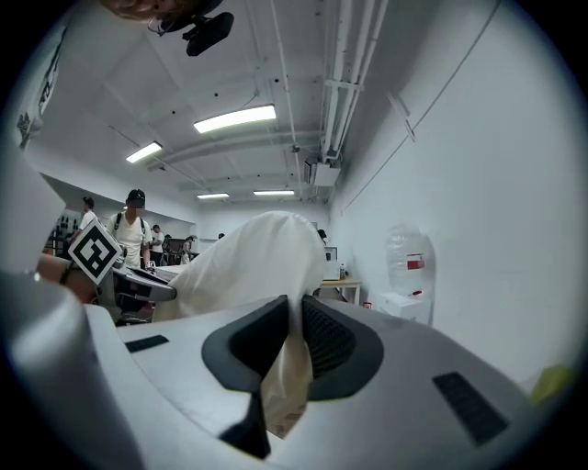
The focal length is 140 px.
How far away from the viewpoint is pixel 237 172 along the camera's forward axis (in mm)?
4163

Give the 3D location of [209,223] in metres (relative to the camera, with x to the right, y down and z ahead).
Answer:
(-3.987, -0.232, 5.838)

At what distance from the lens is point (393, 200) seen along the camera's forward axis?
4.258 ft

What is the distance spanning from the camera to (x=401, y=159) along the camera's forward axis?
1089 millimetres

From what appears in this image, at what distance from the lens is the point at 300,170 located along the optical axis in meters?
3.91

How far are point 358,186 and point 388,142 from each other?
110.7 centimetres

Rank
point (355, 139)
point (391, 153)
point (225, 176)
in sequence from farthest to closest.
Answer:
point (225, 176)
point (355, 139)
point (391, 153)

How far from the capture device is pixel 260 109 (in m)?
1.41

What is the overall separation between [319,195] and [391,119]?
13.579 ft

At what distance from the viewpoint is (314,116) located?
2.27 m

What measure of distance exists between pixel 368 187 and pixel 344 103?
1215 millimetres

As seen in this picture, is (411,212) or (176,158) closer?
(411,212)

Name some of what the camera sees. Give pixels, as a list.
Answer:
- cushion (247, 257)

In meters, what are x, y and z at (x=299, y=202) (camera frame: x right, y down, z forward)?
(0.191, -1.085, 5.689)

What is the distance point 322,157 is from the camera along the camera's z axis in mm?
2676

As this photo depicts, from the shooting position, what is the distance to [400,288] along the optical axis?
845 millimetres

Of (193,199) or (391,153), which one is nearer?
(391,153)

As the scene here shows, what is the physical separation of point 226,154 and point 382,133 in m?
3.40
